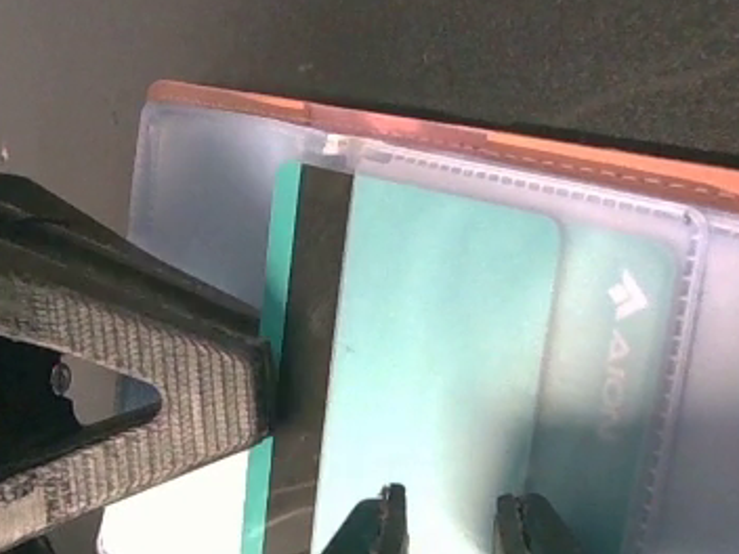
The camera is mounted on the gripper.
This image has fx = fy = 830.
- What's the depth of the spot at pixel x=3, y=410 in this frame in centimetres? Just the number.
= 15.8
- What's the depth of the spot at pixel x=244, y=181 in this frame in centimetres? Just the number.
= 14.8
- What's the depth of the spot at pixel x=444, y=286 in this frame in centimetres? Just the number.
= 10.7
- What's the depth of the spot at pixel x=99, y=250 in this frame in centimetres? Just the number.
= 14.3
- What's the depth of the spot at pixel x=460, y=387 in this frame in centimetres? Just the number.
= 10.5
